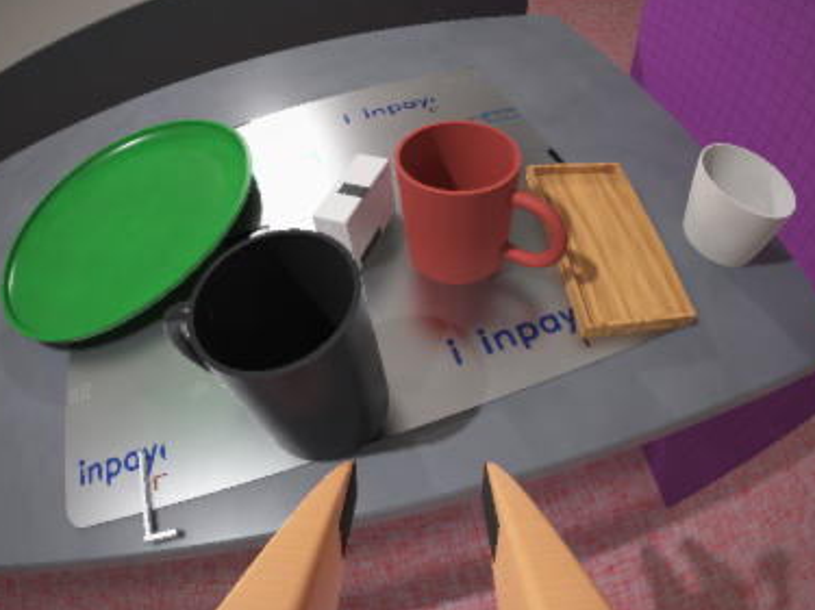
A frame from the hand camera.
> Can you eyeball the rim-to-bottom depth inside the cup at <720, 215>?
~6 cm
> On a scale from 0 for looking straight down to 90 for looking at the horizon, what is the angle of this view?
~36 degrees
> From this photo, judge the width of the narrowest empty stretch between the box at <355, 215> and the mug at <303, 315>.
~6 cm
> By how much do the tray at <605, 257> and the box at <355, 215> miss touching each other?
~11 cm
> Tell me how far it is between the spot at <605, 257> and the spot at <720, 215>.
~9 cm
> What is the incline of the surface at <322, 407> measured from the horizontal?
~90 degrees
